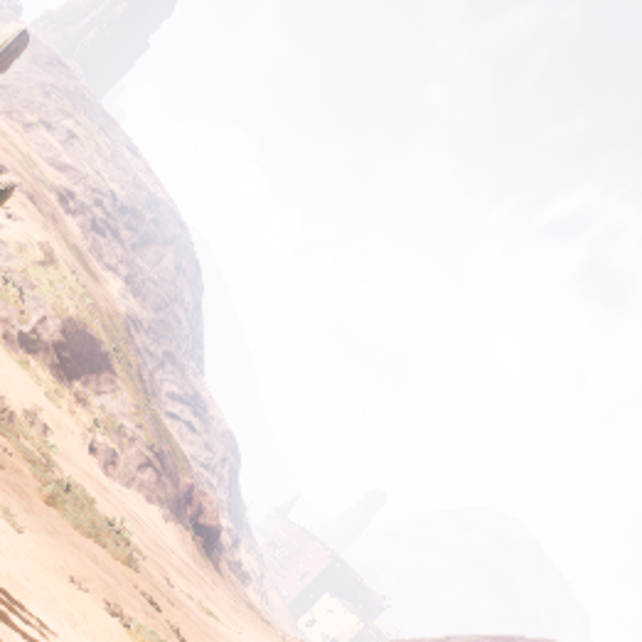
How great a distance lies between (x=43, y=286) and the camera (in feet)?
125

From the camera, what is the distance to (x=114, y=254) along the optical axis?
2617 inches

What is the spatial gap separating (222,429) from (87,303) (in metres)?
34.1

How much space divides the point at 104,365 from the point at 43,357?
20.5 feet

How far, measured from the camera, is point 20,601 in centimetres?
806

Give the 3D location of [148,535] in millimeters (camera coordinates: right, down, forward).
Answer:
(-6906, 8578, 29962)

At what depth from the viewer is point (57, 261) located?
41593mm

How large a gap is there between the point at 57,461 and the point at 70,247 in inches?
1257

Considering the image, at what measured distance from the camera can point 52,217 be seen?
5432 cm

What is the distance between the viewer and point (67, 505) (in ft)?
55.6

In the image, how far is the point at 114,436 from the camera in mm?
37984

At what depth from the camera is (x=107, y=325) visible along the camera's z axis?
47.0m

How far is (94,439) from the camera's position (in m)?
34.7

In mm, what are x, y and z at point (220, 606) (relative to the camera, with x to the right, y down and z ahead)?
(-4186, 11936, 31111)

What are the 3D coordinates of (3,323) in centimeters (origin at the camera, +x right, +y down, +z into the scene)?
(-1357, 12, 3254)
